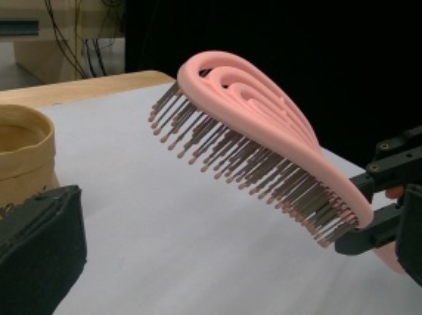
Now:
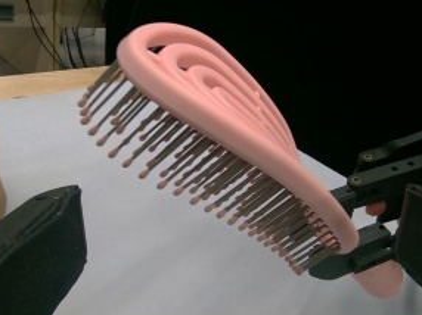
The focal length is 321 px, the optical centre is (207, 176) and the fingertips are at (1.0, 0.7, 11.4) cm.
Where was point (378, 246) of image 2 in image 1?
[393, 225]
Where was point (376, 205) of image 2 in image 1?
[395, 189]
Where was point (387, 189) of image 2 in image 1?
[403, 174]
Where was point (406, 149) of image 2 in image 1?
[420, 137]
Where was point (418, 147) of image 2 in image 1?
out of view
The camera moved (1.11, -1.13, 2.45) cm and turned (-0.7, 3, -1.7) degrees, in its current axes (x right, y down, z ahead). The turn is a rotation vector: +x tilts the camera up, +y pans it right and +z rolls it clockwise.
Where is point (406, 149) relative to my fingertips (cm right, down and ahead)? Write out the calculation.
Same point in image 1: (420, 137)
Lens distortion: small
With the camera's turn undone = (420, 137) rotated by (0.7, -3, 1.7) degrees = (398, 140)
Parallax in y = 140 - 149 = -9 px, too small to triangulate
Depth by eye ≈ 19.0 cm
Right of the camera = (x - centre x) * depth / focal length = (406 - 207) * 19.0 / 321 = 11.8 cm
Down from the camera = (y - centre y) * depth / focal length = (149 - 176) * 19.0 / 321 = -1.6 cm
From the fingertips = (right, down, depth) - fingertips = (11.8, -1.6, 19.0) - (1.0, 0.7, 11.4) = (10.8, -2.3, 7.6) cm
If I closed now, would that point be between the fingertips? no
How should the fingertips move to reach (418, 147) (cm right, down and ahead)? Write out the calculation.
Same point in image 1: out of view, so can't triangulate
Depth by eye ≈ 18.8 cm
Right of the camera = (x - centre x) * depth / focal length = (418 - 207) * 18.8 / 321 = 12.4 cm
Down from the camera = (y - centre y) * depth / focal length = (147 - 176) * 18.8 / 321 = -1.7 cm
From the fingertips = (right, down, depth) - fingertips = (12.4, -1.7, 18.8) - (1.0, 0.7, 11.4) = (11.4, -2.4, 7.4) cm
If I closed now, would that point be between the fingertips? no
